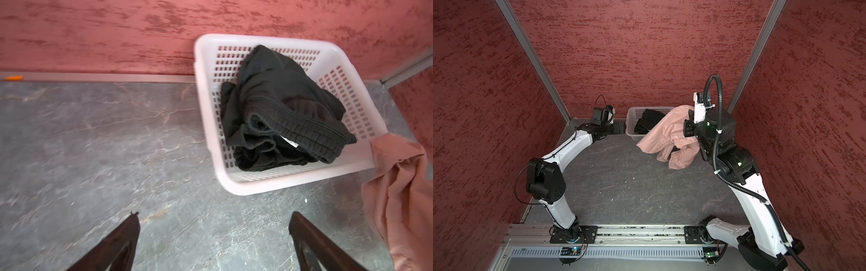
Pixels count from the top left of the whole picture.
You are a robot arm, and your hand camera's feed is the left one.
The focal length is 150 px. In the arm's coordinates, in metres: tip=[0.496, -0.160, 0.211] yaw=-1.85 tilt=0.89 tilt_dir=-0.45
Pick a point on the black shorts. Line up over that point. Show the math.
Black shorts: pixel (281, 105)
Going straight down, the gripper lands at: (190, 212)
Gap right in the picture ≈ 0.141 m
Gap up in the picture ≈ 0.157 m
Picture right, in the arm's axes = (cos(yaw), sin(yaw)) = (cos(-1.85), sin(-1.85)) = (-0.276, -0.961)
Picture up, in the arm's axes = (-sin(yaw), cos(yaw)) = (0.961, -0.276)
Move = gap right * picture right + gap up * picture up = 0.141 * (-0.276, -0.961) + 0.157 * (0.961, -0.276) = (0.112, -0.179) m
Target = tip + move = (0.496, -0.160) + (0.112, -0.179) = (0.608, -0.339) m
Length of the move = sqrt(0.112^2 + (-0.179)^2) = 0.211 m
Lined up to begin with (within 0.02 m)? 0.211 >= 0.02, so no
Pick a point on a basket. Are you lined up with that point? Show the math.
Basket: pixel (203, 112)
Going straight down, the gripper lands at: (190, 212)
Gap right in the picture ≈ 0.005 m
Gap up in the picture ≈ 0.127 m
Picture right, in the arm's axes = (cos(yaw), sin(yaw)) = (cos(-1.85), sin(-1.85)) = (-0.276, -0.961)
Picture up, in the arm's axes = (-sin(yaw), cos(yaw)) = (0.961, -0.276)
Move = gap right * picture right + gap up * picture up = 0.005 * (-0.276, -0.961) + 0.127 * (0.961, -0.276) = (0.121, -0.040) m
Target = tip + move = (0.496, -0.160) + (0.121, -0.040) = (0.617, -0.200) m
Length of the move = sqrt(0.121^2 + (-0.040)^2) = 0.127 m
Lined up (within 0.02 m)? 0.127 >= 0.02, so no
